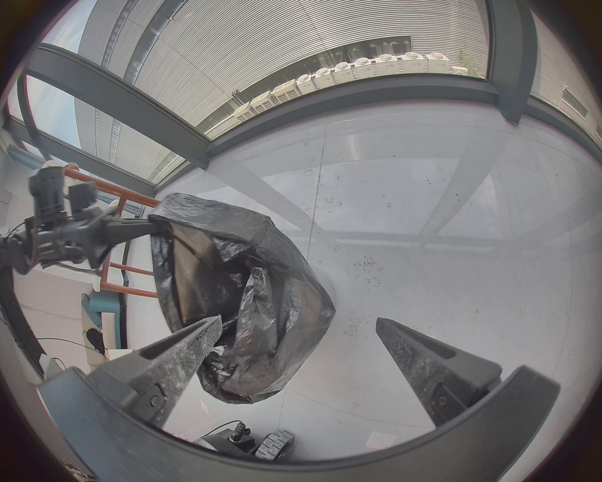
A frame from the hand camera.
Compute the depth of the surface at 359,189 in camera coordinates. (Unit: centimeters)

Roughly 39.2 cm

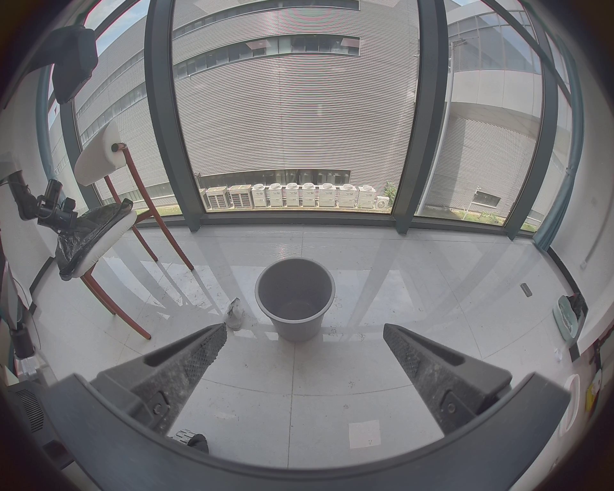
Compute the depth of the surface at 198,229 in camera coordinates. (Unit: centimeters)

Roughly 108.4 cm

